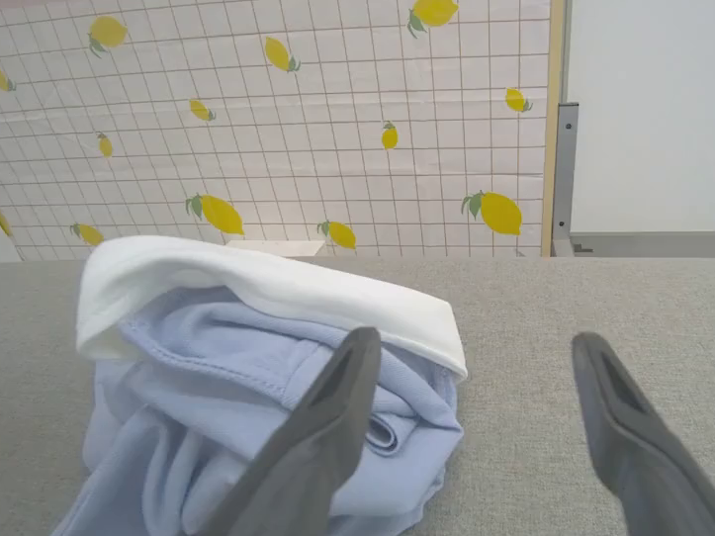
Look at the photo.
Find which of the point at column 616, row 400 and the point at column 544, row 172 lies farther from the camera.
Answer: point at column 544, row 172
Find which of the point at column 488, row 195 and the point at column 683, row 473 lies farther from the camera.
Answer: point at column 488, row 195
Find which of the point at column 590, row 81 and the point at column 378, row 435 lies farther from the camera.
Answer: point at column 590, row 81
